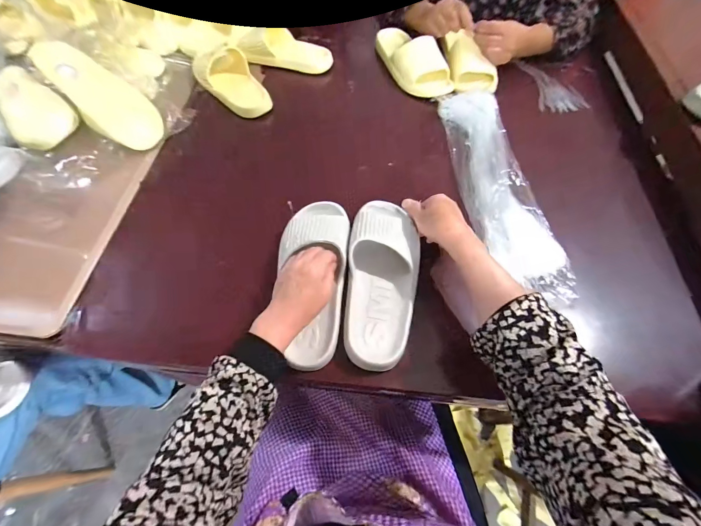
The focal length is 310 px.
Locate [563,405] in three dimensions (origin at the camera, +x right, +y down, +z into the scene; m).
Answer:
(0.190, 0.127, 0.278)

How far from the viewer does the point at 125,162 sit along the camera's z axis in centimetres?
57.8

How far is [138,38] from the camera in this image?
0.76 metres

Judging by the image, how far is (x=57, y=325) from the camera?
1.478 feet

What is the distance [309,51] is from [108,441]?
54.13 inches

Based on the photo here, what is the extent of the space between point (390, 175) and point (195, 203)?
1.251 ft

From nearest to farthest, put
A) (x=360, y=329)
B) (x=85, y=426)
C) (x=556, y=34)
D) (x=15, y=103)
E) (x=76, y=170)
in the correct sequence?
(x=360, y=329)
(x=76, y=170)
(x=15, y=103)
(x=556, y=34)
(x=85, y=426)

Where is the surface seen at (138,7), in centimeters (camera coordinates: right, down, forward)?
(-54.2, -65.4, 79.7)

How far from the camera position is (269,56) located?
72.0 centimetres

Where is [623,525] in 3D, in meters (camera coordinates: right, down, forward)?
(0.171, 0.165, 0.195)

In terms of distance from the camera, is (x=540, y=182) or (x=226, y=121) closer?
(x=226, y=121)

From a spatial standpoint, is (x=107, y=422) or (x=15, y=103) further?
(x=107, y=422)

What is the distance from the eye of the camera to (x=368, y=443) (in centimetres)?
57.8

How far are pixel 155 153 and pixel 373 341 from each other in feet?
1.81

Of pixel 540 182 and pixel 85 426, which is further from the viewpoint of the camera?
pixel 85 426

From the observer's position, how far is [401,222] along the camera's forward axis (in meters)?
0.49

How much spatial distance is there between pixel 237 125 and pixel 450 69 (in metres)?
0.49

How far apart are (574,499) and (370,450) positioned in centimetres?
40.5

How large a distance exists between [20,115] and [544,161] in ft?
3.64

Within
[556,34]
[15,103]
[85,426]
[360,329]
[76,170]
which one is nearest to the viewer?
[360,329]

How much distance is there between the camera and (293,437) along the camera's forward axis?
22.04 inches

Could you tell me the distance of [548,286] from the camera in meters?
0.48

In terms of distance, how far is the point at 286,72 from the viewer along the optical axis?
723mm
